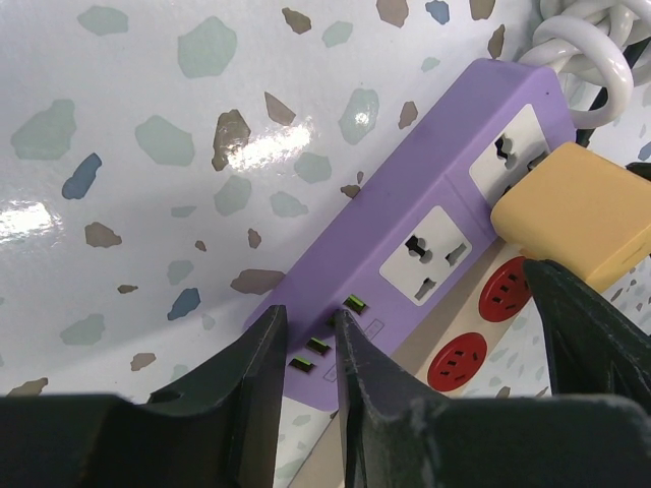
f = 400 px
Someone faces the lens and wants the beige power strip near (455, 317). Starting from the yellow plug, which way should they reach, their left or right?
right
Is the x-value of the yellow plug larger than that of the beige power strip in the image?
yes
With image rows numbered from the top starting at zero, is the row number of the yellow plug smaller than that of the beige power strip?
yes
